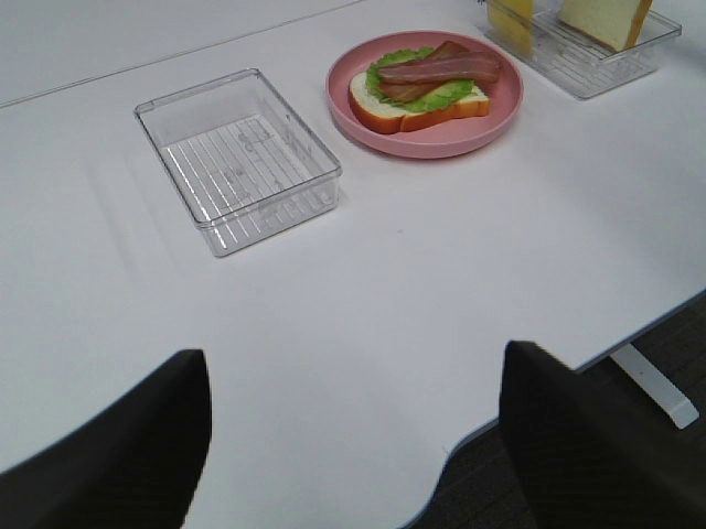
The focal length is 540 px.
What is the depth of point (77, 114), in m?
0.613
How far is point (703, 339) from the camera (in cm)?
122.8
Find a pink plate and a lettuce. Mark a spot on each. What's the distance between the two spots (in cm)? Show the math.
Pink plate: pixel (457, 137), depth: about 56.3 cm
Lettuce: pixel (452, 90), depth: about 57.6 cm
Gap in the image plane: about 5.1 cm
Depth gap = 57.6 - 56.3 = 1.3 cm
Distance = sqrt(gap in the image plane^2 + depth gap^2) = sqrt(5.1^2 + 1.3^2) = 5.3 cm
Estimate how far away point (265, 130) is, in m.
0.584
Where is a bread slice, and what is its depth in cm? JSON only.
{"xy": [383, 118], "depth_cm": 55.7}
